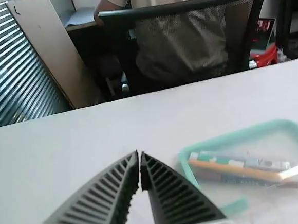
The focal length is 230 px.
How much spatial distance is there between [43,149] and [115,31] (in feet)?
1.558

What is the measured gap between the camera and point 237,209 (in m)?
0.309

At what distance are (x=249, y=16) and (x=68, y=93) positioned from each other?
91.0cm

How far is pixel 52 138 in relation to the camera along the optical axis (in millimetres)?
531

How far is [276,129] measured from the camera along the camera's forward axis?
0.414 meters

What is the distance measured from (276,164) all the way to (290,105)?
16.1 centimetres

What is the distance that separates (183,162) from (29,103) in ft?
2.699

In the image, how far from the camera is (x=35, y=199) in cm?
39.6

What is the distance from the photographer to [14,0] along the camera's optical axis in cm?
99.5

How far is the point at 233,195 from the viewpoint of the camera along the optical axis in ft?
1.069

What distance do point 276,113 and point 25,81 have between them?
94.5 centimetres

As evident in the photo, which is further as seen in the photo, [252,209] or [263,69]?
[263,69]

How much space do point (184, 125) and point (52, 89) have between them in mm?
897

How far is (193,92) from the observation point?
0.569 metres

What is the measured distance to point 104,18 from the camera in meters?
0.740

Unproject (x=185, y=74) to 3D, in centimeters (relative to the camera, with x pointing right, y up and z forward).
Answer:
(14.6, 14.9, 91.9)

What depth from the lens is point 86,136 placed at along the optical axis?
20.21 inches

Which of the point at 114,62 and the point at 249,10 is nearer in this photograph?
the point at 249,10

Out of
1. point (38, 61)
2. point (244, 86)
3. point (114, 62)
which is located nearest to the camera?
point (244, 86)

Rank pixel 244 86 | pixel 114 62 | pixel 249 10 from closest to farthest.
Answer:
pixel 244 86 < pixel 249 10 < pixel 114 62

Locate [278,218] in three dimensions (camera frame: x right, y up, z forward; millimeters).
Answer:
(162, -133, 287)

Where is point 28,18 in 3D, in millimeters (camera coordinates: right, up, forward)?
(-539, 419, 1049)

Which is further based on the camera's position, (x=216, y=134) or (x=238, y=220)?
(x=216, y=134)
